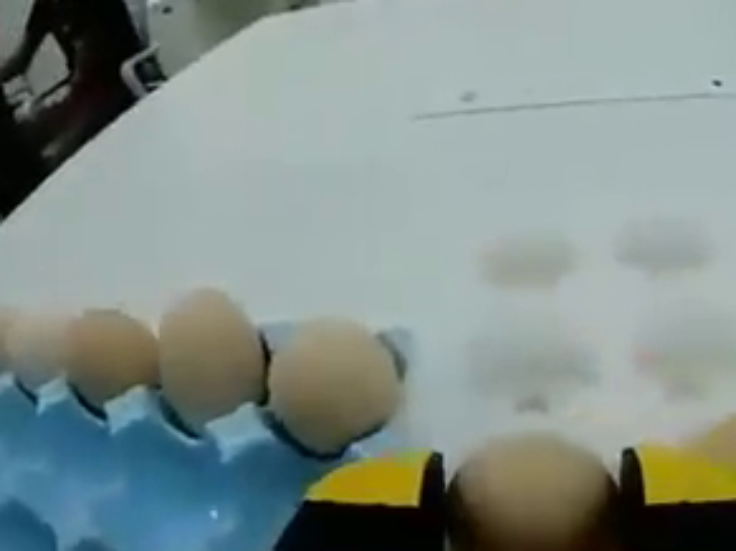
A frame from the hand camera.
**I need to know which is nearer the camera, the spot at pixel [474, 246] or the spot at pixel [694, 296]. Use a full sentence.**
In the comparison between the spot at pixel [474, 246] and the spot at pixel [694, 296], the closer to the camera is the spot at pixel [694, 296].

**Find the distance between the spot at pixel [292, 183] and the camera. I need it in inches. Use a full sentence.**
From the lens, the spot at pixel [292, 183] is about 14.1 inches away.

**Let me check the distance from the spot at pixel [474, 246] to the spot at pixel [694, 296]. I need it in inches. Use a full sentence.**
The direct distance between the spot at pixel [474, 246] and the spot at pixel [694, 296] works out to 4.6 inches.

